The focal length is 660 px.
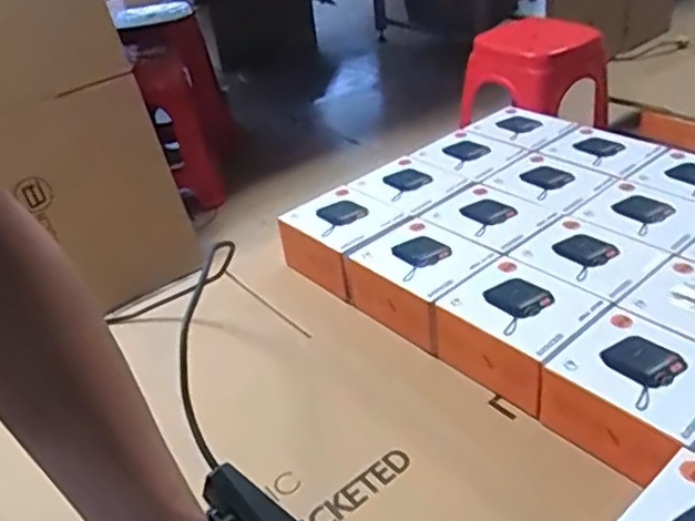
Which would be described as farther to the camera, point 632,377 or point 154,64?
point 154,64

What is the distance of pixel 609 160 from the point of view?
74.5 centimetres

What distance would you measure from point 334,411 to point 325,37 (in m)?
2.480

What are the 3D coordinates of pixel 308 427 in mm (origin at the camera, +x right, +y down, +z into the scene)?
(-33, 140, 557)

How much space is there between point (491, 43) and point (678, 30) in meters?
1.331

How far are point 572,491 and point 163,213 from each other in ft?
3.855

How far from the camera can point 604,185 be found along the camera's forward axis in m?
0.709

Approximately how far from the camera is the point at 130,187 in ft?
4.602

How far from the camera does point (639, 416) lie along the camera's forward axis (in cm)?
45.7

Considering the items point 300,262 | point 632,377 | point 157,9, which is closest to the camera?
point 632,377

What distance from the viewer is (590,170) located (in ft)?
2.411

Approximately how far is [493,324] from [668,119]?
1.262 meters

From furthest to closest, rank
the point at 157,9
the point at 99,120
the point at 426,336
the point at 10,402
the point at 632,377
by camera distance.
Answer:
the point at 157,9
the point at 99,120
the point at 426,336
the point at 632,377
the point at 10,402

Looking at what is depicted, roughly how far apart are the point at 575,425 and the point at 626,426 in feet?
0.158

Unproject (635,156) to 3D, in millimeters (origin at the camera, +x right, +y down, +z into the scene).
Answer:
(325, -117, 747)

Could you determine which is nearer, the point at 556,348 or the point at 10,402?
the point at 10,402

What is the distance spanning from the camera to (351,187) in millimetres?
762

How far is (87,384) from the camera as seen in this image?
33.0 cm

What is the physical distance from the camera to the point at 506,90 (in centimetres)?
153.8

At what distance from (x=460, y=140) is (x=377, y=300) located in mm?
299

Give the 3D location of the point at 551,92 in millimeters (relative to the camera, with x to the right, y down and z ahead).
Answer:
(501, -412, 1626)

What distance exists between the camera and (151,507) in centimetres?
32.0

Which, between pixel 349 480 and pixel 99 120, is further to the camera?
pixel 99 120
